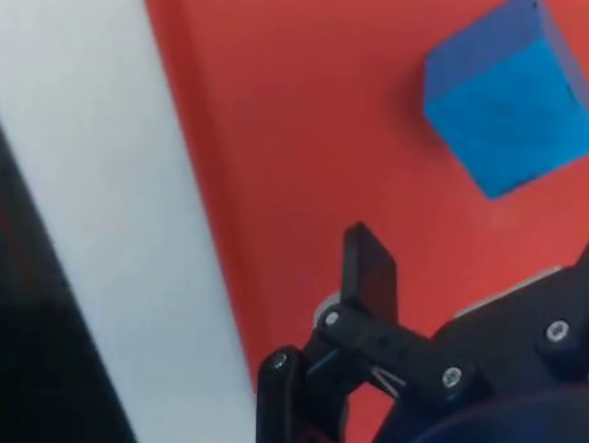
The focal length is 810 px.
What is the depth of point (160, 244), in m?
0.410
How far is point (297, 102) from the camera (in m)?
0.350
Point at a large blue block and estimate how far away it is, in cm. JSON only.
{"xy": [509, 104], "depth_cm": 28.8}
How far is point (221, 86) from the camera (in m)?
0.347
